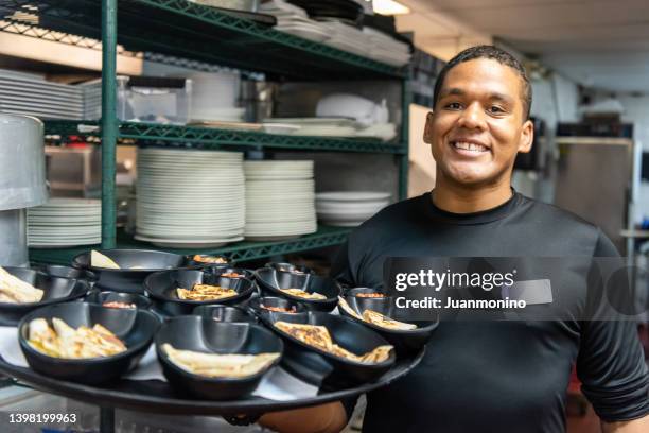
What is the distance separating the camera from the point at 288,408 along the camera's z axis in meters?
0.85

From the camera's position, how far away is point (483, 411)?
136 cm

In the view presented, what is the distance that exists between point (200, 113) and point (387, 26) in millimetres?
960

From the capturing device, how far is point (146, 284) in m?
1.05

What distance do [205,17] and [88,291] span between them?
1.02 meters

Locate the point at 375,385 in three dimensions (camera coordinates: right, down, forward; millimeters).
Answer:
(71, 234, 917)

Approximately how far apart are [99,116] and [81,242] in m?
0.41

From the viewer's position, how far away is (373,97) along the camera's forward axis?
305cm

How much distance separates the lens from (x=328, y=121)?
2494mm

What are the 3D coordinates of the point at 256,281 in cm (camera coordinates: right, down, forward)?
(-13, 12, 124)

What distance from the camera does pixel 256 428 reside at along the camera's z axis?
5.30 feet

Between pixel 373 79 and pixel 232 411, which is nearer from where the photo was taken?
pixel 232 411

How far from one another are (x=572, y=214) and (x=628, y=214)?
5.96 m

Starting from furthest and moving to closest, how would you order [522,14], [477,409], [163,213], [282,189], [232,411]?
[522,14]
[282,189]
[163,213]
[477,409]
[232,411]

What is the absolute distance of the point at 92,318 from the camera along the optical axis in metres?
0.93

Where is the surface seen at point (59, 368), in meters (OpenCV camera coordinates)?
(-0.32, 0.18, 0.79)

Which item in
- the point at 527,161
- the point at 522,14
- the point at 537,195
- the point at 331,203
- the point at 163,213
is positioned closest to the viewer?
the point at 163,213

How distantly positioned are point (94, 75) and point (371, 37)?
202 centimetres

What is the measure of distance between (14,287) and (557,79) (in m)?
8.24

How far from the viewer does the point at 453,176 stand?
1.42 meters

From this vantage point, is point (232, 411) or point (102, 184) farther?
point (102, 184)

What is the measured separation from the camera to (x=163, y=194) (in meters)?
1.93

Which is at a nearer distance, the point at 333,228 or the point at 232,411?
the point at 232,411
